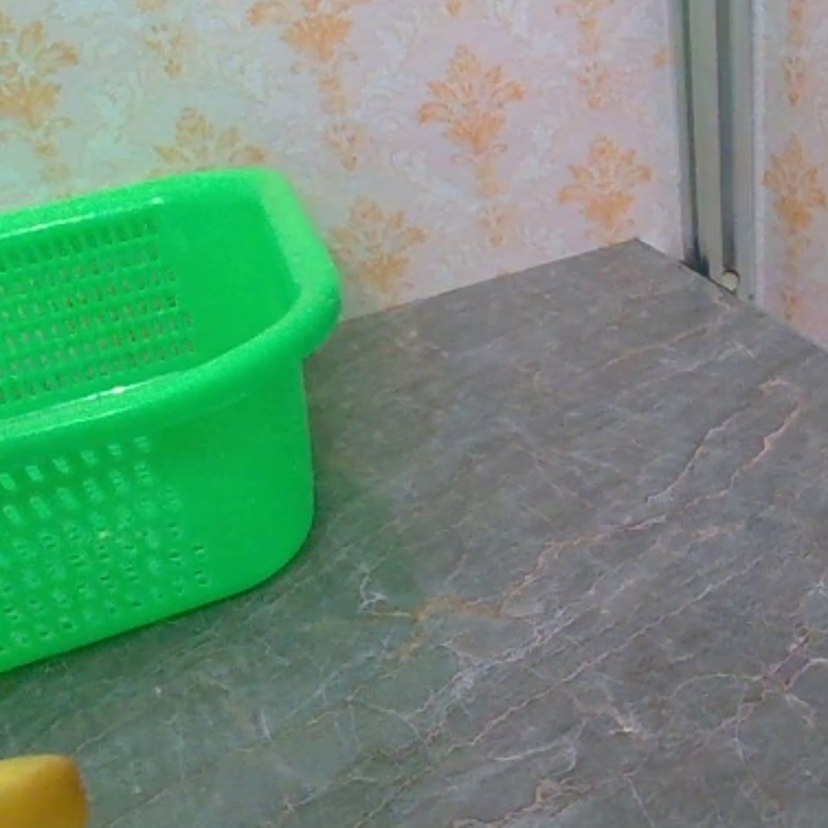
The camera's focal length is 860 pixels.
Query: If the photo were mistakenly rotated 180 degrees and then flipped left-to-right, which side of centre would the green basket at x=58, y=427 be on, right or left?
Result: Left.
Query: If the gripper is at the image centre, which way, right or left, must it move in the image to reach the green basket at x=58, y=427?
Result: Left.
